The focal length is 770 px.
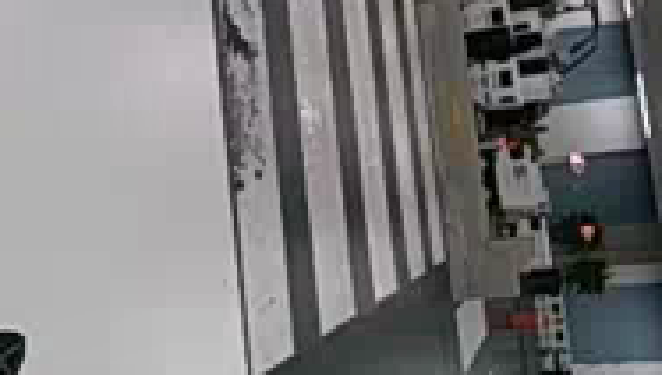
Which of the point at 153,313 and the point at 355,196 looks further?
the point at 355,196

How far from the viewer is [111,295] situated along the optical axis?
535mm

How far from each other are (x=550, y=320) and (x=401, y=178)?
323.52 inches

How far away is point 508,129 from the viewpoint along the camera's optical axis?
9.653 metres

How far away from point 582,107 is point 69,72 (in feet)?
39.452

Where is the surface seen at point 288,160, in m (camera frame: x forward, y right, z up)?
(3.107, -0.173, 0.112)

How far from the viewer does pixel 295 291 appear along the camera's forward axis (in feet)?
10.014

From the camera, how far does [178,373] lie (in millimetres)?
616

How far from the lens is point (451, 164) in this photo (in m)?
7.125

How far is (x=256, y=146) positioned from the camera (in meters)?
2.813

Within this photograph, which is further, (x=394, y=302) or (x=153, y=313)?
(x=394, y=302)

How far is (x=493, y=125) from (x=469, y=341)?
343.4 centimetres

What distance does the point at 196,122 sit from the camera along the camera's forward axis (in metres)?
0.688

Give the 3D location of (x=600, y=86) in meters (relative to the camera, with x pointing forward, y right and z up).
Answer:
(11.676, 4.067, 1.545)

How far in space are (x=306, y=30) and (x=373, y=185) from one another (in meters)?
1.189

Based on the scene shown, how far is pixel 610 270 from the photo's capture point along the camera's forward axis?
1215.6 centimetres

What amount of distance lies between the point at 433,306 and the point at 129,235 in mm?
5307

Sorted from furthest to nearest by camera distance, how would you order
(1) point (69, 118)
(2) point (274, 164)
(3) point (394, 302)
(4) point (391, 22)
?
1. (4) point (391, 22)
2. (3) point (394, 302)
3. (2) point (274, 164)
4. (1) point (69, 118)

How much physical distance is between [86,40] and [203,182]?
19.5cm

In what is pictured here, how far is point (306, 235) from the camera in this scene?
10.622ft

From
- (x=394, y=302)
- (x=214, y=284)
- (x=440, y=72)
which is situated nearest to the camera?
(x=214, y=284)

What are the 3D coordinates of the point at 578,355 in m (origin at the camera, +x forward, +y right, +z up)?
(12.435, 3.850, -2.591)
